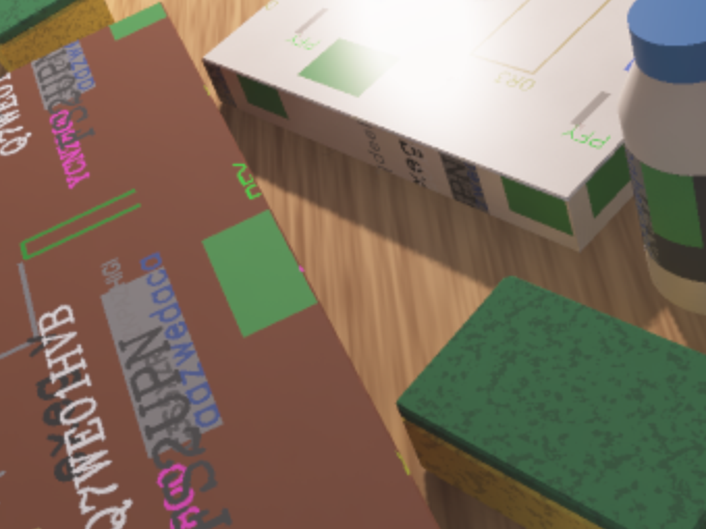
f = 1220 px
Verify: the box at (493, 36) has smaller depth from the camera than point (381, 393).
no

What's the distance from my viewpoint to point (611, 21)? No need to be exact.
About 46 centimetres from the camera.

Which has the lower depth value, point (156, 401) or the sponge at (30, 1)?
Closer: point (156, 401)

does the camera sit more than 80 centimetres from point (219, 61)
no

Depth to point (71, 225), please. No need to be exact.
Point (71, 225) sits about 42 centimetres away.

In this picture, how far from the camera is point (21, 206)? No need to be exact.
About 43 centimetres from the camera.

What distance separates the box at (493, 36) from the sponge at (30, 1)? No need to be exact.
Close to 24 centimetres.

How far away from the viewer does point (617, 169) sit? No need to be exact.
The camera is 42 centimetres from point (617, 169).

